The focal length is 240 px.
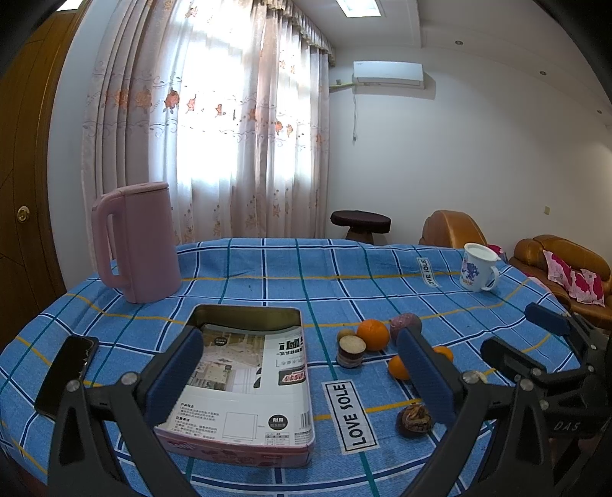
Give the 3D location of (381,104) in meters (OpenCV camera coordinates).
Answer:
(0.937, -1.788, 2.106)

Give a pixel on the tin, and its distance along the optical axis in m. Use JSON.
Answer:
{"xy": [244, 382], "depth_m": 0.240}

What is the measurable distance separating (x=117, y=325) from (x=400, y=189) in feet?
8.78

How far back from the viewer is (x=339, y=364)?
0.28 meters

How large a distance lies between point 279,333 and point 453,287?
0.44 meters

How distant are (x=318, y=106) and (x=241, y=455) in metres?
2.62

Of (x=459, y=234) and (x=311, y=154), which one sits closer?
(x=459, y=234)

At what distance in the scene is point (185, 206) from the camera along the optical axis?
1.09 metres

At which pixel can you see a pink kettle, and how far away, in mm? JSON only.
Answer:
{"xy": [135, 241], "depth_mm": 338}

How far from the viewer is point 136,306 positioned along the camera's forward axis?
1.156ft

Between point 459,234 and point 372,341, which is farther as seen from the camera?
point 459,234

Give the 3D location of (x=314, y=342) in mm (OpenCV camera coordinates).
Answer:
(22, 114, 314)

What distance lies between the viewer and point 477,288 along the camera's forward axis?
1.494 ft

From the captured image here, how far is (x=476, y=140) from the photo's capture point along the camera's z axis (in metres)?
1.78

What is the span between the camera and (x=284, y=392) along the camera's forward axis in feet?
0.75

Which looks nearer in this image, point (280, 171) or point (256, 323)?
point (256, 323)

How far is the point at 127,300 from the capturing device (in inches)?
14.27

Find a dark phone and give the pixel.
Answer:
[65,376]

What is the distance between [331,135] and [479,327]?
2.67 meters

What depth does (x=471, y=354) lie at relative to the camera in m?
0.26
